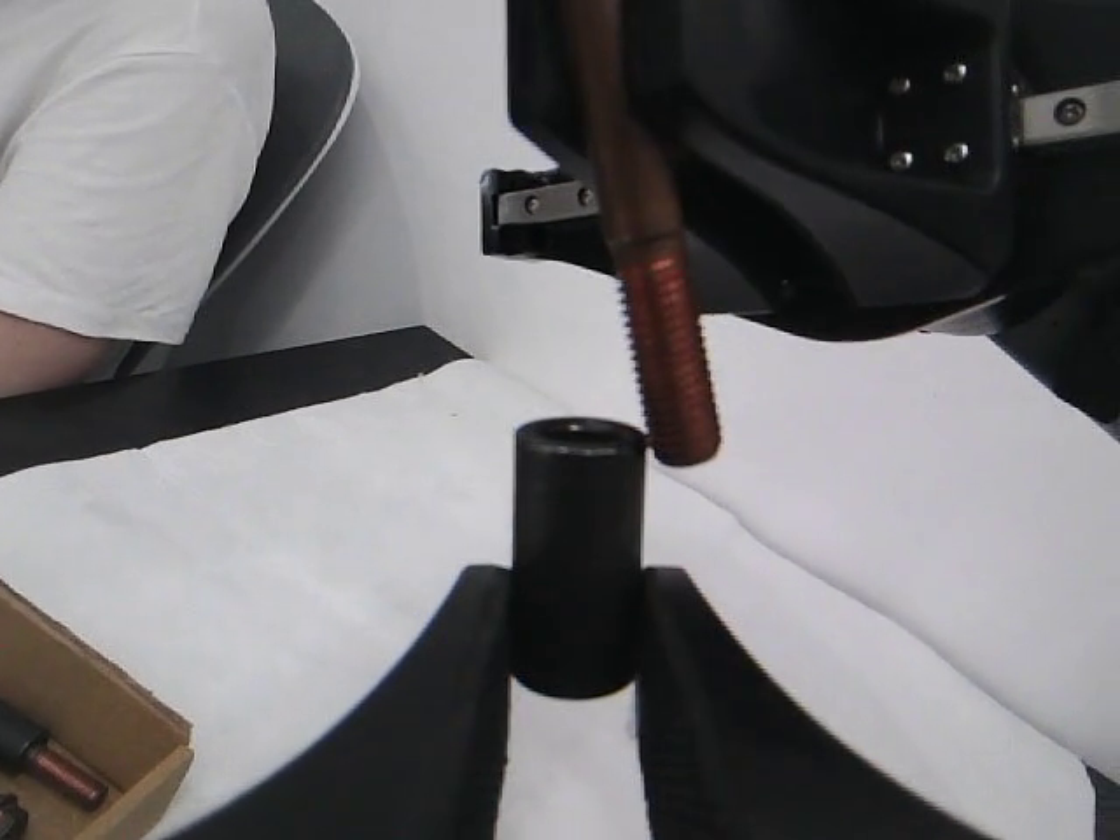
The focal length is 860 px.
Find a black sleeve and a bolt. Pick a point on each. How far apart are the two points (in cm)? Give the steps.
Black sleeve: at (576, 515), depth ~ 10.6 cm
Bolt: at (665, 357), depth ~ 10.3 cm
Offset across the image ~ 2.2 cm
Depth offset = 10.6 - 10.3 = 0.3 cm
Total distance = sqrt(offset across the image**2 + depth offset**2) = sqrt(2.2**2 + 0.3**2) = 2.2 cm
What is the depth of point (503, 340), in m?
0.811
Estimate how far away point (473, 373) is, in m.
0.796
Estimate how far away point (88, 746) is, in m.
0.327
